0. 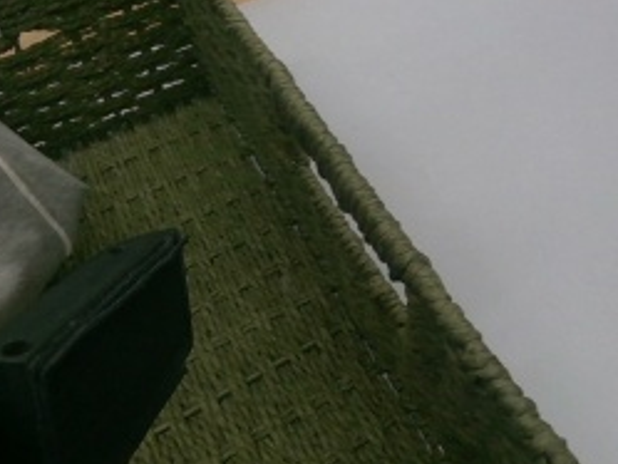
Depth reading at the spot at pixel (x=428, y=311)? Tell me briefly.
5.0 inches from the camera.
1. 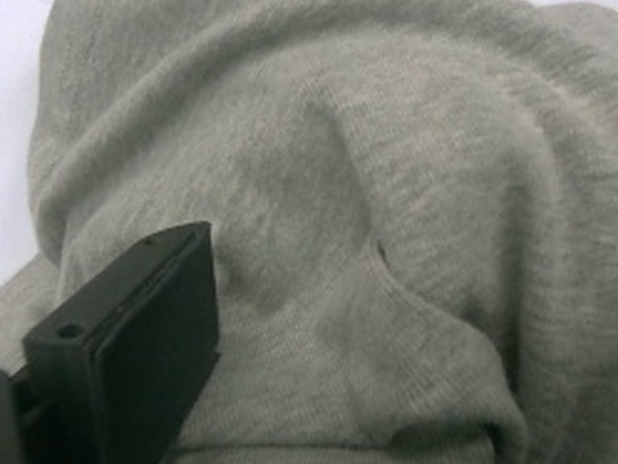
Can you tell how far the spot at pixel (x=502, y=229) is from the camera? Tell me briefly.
2.5 inches from the camera.
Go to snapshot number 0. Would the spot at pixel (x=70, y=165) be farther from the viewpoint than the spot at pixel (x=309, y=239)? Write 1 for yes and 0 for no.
1
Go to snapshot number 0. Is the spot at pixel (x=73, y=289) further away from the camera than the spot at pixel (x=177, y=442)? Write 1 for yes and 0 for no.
0
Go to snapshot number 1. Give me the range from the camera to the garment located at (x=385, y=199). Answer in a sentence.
The camera is 2.8 inches from the garment located at (x=385, y=199).
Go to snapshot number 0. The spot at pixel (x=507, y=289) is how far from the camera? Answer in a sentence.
The depth is 9.8 inches.
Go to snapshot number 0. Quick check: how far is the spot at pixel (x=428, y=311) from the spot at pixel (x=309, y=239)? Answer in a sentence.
That's roughly 5.4 inches.
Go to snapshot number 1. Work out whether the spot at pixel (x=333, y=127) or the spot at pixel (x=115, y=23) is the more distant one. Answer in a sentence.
That would be the spot at pixel (x=115, y=23).
